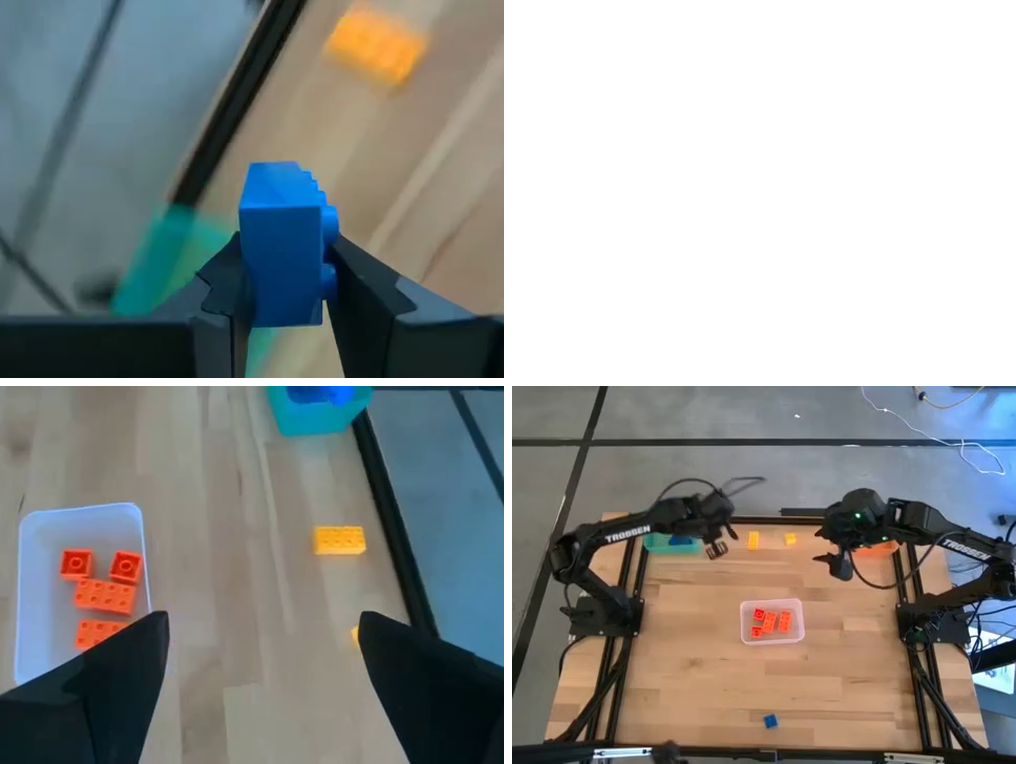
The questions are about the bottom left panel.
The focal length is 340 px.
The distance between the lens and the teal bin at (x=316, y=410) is 48.1 centimetres.
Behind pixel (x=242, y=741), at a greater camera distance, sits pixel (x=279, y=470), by 13.8 centimetres.
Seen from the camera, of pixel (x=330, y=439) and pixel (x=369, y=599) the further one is pixel (x=330, y=439).
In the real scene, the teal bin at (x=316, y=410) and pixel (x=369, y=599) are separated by 26.7 centimetres, point to point.
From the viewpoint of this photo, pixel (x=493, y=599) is 142.9 centimetres away.
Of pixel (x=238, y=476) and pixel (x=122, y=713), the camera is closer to pixel (x=122, y=713).
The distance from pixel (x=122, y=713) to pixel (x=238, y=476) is 44.4 centimetres.
